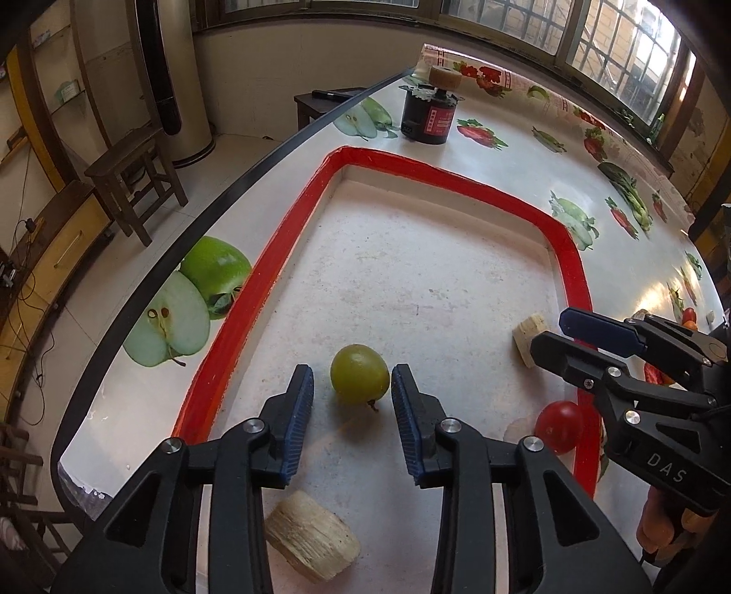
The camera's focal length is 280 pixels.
Looking at this photo, what's the depth of the surface at (216, 289)?

6.0 in

Looking at this photo, what's the depth of the surface at (500, 295)?

6.7 in

Looking at this photo, what's the depth of the surface at (404, 240)?

7.3 in

Looking at this photo, what's the depth of the surface at (524, 294)?

6.9 in

Looking at this photo, what's the depth of the surface at (320, 72)?

43.7 in

Looking at this photo, what's the depth of the surface at (473, 86)?

15.3 in

I need to know: is the surface at (487, 434) over 8.7 in from the camera? Write 1 for yes and 0 for no.

0

